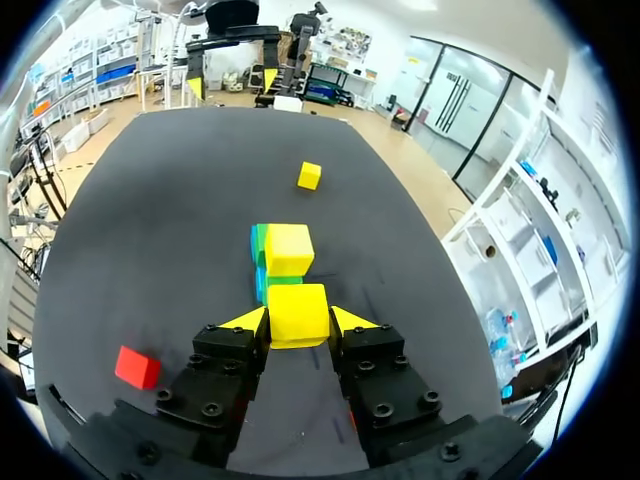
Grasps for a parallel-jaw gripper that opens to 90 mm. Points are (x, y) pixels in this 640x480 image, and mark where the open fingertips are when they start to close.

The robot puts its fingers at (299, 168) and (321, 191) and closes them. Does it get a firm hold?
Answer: Yes

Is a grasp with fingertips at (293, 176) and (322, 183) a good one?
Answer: Yes

